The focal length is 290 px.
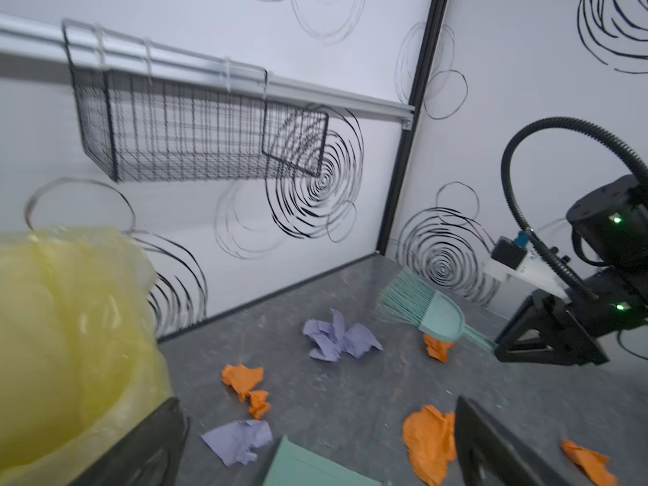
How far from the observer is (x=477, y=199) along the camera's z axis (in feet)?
2.598

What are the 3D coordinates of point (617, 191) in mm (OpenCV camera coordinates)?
(292, -48, 294)

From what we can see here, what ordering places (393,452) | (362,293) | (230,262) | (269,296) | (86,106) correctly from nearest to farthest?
1. (86,106)
2. (393,452)
3. (230,262)
4. (269,296)
5. (362,293)

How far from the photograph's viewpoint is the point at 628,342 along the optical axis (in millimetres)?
630

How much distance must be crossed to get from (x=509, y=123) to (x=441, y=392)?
1.988 ft

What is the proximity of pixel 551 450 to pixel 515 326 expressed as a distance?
0.233 m

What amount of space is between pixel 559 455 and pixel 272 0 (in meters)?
0.801

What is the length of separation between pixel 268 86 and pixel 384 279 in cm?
54.2

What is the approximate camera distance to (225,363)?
0.489 m

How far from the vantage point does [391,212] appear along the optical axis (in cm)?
96.7

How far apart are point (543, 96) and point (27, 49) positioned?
0.880 metres

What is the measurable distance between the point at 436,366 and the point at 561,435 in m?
0.199

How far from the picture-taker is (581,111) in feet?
2.032

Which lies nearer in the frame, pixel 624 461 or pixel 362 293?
pixel 624 461

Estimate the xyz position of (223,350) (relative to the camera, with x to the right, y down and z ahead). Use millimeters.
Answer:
(-180, 180, 513)

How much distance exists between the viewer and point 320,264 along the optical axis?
0.823m

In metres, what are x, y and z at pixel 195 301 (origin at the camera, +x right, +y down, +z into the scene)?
(-0.263, 0.113, 0.587)

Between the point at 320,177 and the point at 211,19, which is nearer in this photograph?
the point at 211,19

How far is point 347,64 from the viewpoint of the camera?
2.101ft

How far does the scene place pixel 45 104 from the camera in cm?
34.4

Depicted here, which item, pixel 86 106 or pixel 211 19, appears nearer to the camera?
pixel 86 106

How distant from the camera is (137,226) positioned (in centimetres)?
47.2

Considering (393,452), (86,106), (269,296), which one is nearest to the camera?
(86,106)
